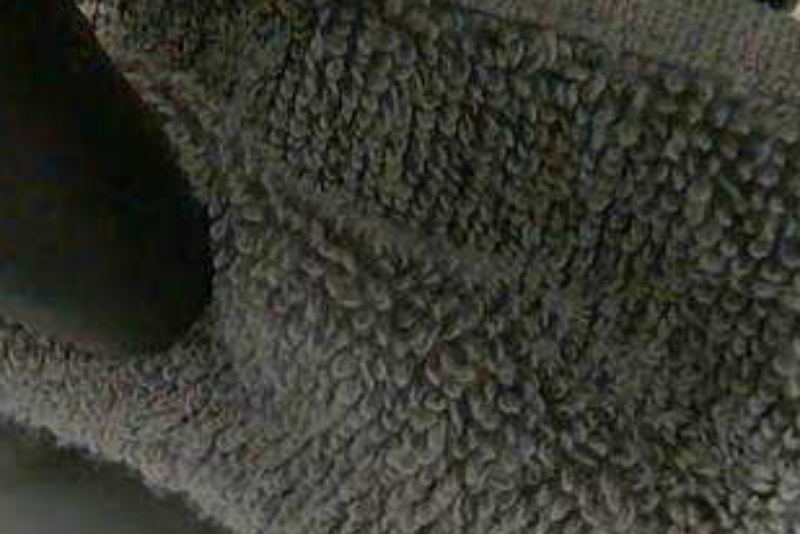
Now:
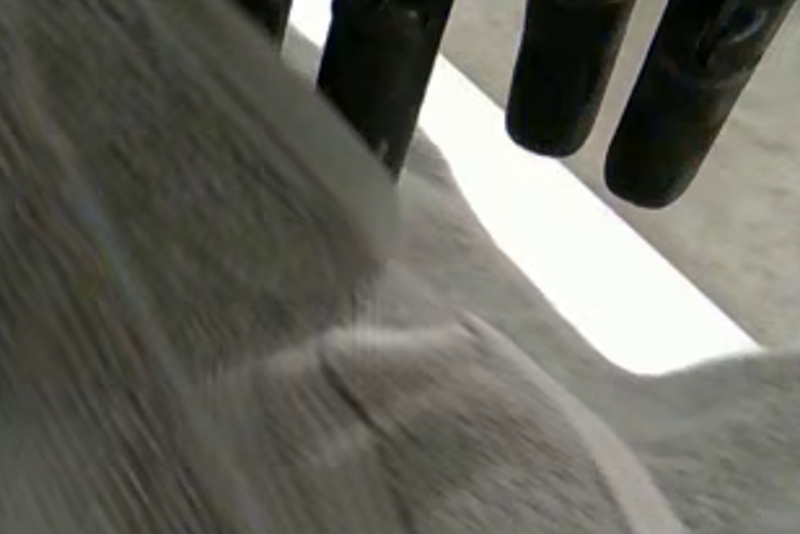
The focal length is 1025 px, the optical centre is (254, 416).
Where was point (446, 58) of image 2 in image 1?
hidden
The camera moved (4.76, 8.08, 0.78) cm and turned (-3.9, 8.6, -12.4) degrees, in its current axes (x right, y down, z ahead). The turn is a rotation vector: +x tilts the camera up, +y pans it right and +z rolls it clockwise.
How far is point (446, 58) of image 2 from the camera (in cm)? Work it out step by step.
Same point in image 1: hidden, so can't triangulate
Depth ≈ 69.5 cm
